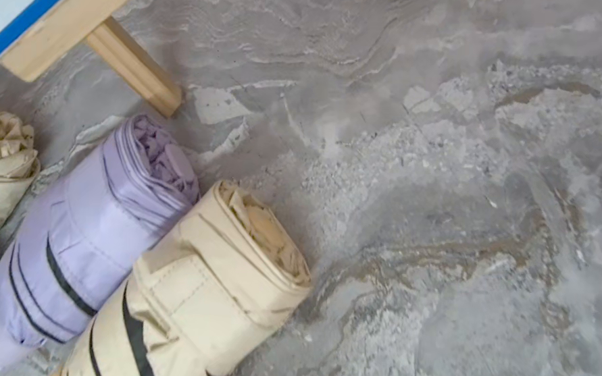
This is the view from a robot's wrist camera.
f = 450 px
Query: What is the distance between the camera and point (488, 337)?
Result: 19.2 centimeters.
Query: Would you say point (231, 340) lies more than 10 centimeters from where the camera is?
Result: Yes.
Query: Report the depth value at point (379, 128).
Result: 21.8 centimeters.
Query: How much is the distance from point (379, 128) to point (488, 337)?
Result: 9.9 centimeters.
